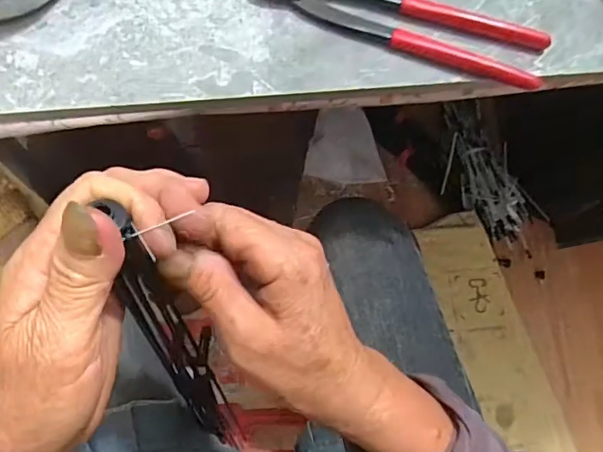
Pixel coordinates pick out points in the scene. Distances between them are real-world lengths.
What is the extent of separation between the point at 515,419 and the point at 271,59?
976 mm

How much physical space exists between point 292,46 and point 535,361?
0.936 meters

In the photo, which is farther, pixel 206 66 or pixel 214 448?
pixel 214 448

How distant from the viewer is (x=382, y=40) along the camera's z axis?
14.78 inches

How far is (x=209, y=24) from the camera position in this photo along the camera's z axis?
374 millimetres

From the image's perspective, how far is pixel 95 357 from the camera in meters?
0.183

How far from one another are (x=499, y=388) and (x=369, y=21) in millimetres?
911

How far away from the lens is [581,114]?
107.6 centimetres

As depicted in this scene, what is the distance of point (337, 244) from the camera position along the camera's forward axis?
0.538 metres

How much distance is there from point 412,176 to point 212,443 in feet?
2.817

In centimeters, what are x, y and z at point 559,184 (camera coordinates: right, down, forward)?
(52.3, -8.0, 113.7)

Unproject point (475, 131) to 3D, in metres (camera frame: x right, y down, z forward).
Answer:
(0.376, -0.204, 1.216)

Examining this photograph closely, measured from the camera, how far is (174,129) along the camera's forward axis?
987 millimetres

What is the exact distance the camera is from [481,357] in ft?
3.549

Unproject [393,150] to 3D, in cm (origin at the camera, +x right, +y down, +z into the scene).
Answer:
(20.0, -16.5, 121.8)

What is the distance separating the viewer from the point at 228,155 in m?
1.019

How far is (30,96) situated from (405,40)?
0.844 ft

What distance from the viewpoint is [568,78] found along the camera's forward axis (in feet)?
1.311

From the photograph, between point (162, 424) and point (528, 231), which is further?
point (528, 231)

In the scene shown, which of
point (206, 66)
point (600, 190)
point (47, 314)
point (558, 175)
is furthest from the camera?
point (558, 175)

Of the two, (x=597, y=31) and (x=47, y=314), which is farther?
(x=597, y=31)

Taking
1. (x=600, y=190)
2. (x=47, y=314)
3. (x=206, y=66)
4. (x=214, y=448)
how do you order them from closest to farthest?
(x=47, y=314) → (x=206, y=66) → (x=214, y=448) → (x=600, y=190)

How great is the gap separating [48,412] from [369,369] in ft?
0.482
